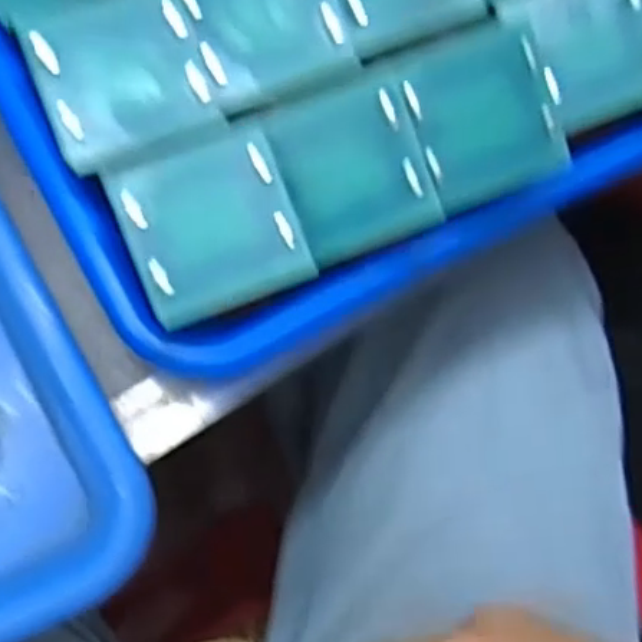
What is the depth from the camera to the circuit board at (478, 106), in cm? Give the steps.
Edge pixels: (451, 36), (512, 191)
True span across the view ≈ 5.1 cm
Apparent span = √((512 − 451)² + (191 − 36)²) = 167 px
Focal length ≈ 890 px
Distance = focal length × true span / apparent span = 890 × 5.1 / 167 = 27.2 cm
